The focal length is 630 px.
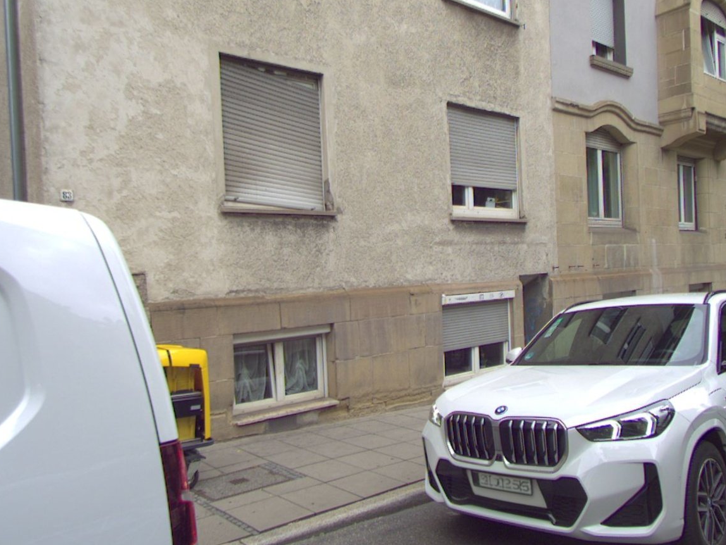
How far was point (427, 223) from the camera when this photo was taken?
9.06 meters

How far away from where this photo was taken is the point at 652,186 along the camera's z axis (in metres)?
13.9

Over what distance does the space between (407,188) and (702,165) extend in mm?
10980

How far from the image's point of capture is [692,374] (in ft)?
13.1

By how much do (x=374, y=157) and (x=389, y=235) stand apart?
102 cm

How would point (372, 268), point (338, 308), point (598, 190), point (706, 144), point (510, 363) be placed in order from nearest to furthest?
point (510, 363), point (338, 308), point (372, 268), point (598, 190), point (706, 144)

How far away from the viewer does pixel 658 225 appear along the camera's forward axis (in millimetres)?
14141

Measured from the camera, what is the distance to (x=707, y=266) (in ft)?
51.4

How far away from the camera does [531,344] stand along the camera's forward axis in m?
5.57

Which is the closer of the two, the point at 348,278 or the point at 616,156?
the point at 348,278

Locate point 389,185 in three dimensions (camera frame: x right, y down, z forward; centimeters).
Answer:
(37, -113, 859)

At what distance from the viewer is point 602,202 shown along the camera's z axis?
513 inches

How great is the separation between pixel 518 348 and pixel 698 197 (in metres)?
13.0

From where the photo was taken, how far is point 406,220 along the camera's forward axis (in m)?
8.80

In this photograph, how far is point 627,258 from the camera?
13.1 meters

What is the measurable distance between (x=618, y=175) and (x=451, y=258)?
6.25m

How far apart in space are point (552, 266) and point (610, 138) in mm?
3649

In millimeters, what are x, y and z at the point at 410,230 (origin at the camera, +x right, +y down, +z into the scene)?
(665, -563, 8826)

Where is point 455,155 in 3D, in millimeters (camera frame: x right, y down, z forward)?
(1406, -1711, 9710)

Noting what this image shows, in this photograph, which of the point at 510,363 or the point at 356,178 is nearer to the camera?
the point at 510,363

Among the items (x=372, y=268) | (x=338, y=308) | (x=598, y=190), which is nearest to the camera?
(x=338, y=308)

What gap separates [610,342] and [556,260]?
5.40m
